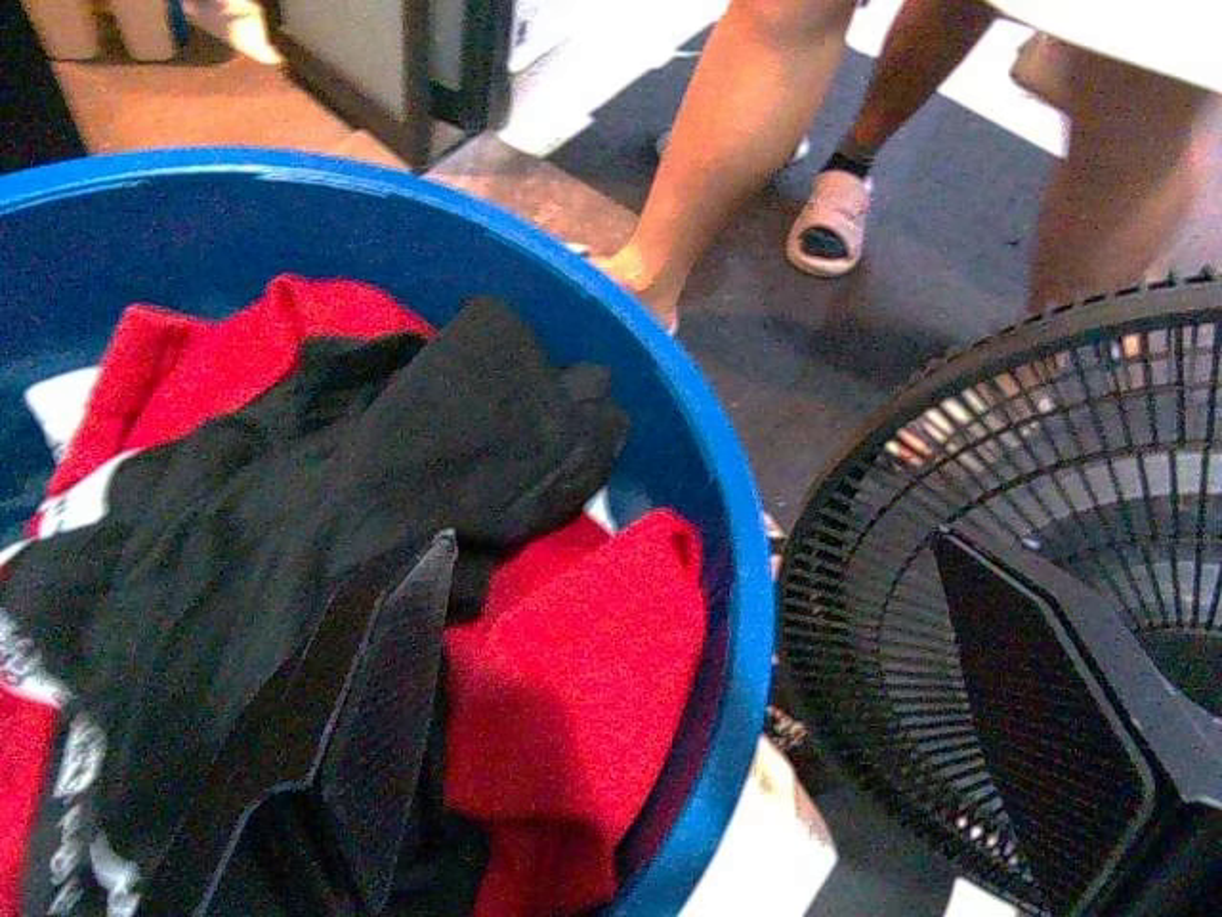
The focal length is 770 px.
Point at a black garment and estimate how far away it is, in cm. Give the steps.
Location: (384, 447)
Opposite edges: (87, 711), (531, 337)
Size in pixels = √((531 - 87)² + (711 - 337)²) = 581 px
Physical size ≈ 16.9 cm
Distance from the camera = focal length × physical size / size in pixels = 770 × 16.9 / 581 = 22.4 cm
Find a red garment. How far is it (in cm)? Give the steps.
Location: (558, 730)
Opposite edges: (449, 713), (680, 713)
Size in pixels = 680 - 449 = 231 px
Physical size ≈ 6.8 cm
Distance from the camera = focal length × physical size / size in pixels = 770 × 6.8 / 231 = 22.7 cm
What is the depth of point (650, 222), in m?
0.816
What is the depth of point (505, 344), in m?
0.252
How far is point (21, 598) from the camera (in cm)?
21.3
